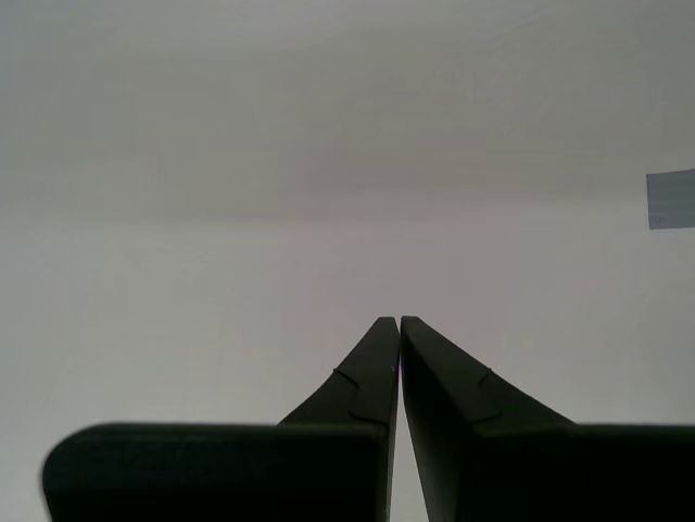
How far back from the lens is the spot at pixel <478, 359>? Looks like 18.9cm.
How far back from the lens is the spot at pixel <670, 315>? Looks like 18.3cm.
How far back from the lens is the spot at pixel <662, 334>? Looks like 18.4cm.
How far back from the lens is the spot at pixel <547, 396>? Looks like 18.7cm.
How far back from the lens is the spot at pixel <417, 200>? Looks like 19.0cm.
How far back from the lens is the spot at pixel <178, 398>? Looks like 19.6cm.
